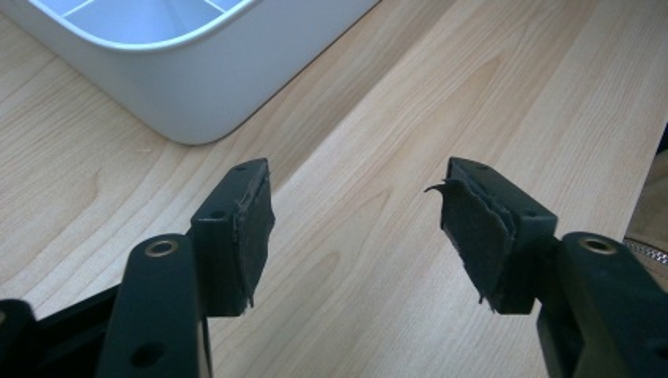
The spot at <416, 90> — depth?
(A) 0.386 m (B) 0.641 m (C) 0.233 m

C

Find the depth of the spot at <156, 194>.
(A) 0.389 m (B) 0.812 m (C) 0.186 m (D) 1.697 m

C

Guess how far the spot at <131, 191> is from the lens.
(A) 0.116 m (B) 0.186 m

B

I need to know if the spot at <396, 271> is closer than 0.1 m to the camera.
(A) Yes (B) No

B

